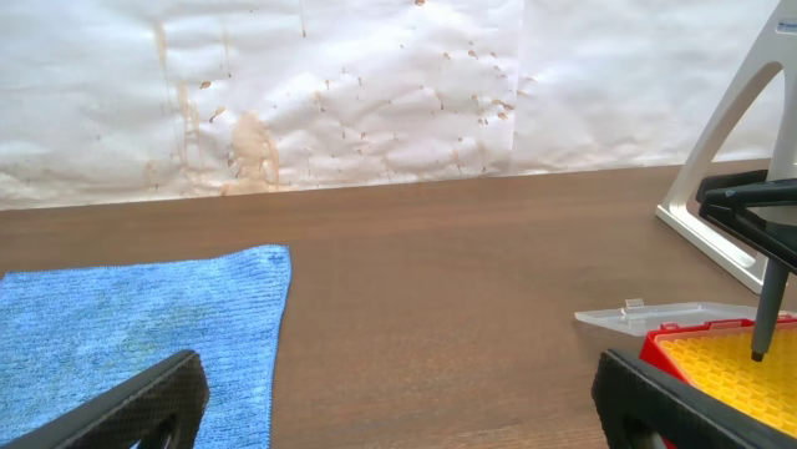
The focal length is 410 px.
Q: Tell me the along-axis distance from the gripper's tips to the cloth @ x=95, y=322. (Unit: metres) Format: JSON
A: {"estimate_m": 0.195}
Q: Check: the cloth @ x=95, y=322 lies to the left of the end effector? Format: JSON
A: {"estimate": true}
